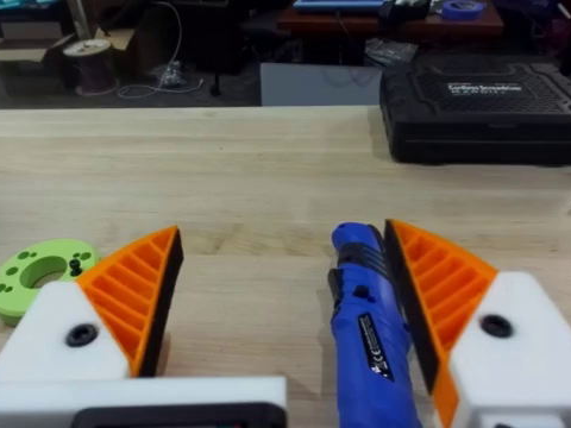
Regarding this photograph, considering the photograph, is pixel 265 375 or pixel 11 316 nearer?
pixel 265 375

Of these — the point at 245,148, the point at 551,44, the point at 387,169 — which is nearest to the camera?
the point at 387,169

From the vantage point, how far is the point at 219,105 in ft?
8.864

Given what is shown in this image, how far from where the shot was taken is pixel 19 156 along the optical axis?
0.557 meters

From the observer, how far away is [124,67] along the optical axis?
3013 mm

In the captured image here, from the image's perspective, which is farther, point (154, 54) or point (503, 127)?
point (154, 54)

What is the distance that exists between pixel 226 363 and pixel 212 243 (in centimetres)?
13.2

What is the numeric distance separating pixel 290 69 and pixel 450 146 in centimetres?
110.6

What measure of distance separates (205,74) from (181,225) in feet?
9.442

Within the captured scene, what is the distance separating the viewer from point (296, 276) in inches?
15.03

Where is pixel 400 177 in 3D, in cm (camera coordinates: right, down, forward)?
(12.9, -4.1, 49.3)

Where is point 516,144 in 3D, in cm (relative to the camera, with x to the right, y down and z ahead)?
(25.7, -7.7, 48.7)

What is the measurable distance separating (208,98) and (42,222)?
2.471m

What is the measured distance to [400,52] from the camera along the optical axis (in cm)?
141.3

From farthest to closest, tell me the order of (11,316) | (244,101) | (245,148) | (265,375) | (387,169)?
(244,101) > (245,148) > (387,169) > (11,316) > (265,375)

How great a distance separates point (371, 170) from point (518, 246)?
0.566 ft

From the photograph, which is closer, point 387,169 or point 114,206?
point 114,206

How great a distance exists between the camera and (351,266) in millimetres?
342

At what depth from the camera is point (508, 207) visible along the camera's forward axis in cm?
44.8

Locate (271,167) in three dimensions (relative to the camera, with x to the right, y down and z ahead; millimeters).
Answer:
(-17, -56, 519)

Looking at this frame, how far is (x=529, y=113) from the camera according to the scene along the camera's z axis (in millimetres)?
475

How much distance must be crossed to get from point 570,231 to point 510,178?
9.0 centimetres

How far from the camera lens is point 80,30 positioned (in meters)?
3.155
